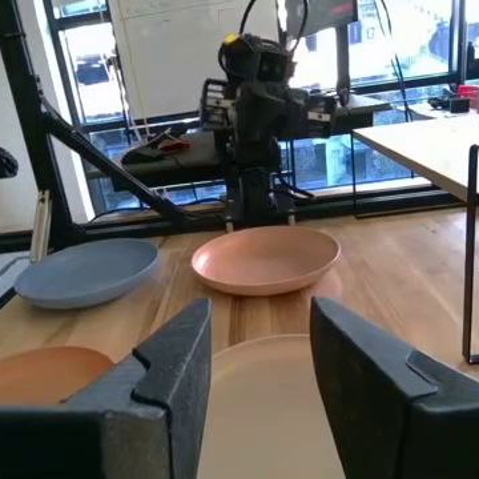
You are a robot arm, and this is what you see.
> Would a 9 cm advance of the TCP along its approach vector fall short of the beige plate at (269, 437)?
(A) Yes
(B) No
A
> Which way is the beige plate at (269, 437), left or right of the gripper jaws?
(A) right
(B) left
A
